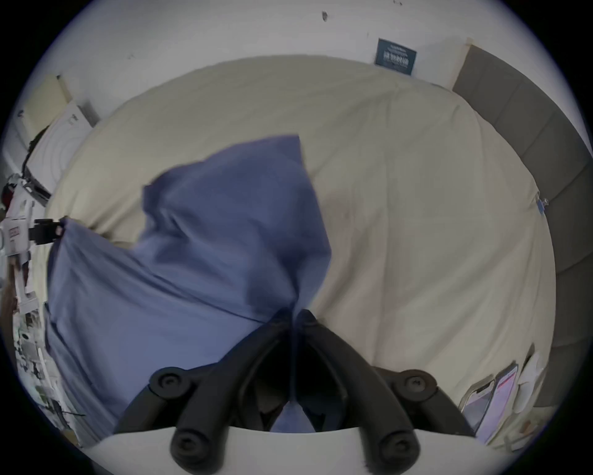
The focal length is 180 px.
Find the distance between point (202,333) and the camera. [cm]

11.5 centimeters.

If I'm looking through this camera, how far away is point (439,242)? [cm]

12.8 centimeters.

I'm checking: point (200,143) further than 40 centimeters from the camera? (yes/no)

No.

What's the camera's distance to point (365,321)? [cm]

11.2 centimeters.

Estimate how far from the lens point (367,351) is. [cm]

10.4 centimeters.

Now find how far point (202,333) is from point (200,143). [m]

0.210 meters.

